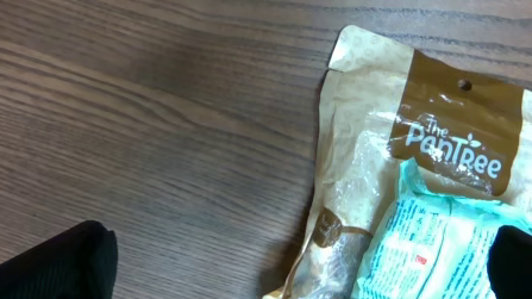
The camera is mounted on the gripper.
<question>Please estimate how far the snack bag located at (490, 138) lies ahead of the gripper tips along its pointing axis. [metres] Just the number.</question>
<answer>0.110</answer>
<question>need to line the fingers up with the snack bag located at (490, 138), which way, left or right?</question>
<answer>right</answer>
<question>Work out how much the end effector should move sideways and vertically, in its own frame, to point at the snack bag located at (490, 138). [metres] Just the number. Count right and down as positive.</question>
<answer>(0.107, 0.035)</answer>
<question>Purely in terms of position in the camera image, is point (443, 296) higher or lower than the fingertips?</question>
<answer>lower</answer>
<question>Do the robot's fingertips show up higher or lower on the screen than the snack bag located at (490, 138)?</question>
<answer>lower</answer>
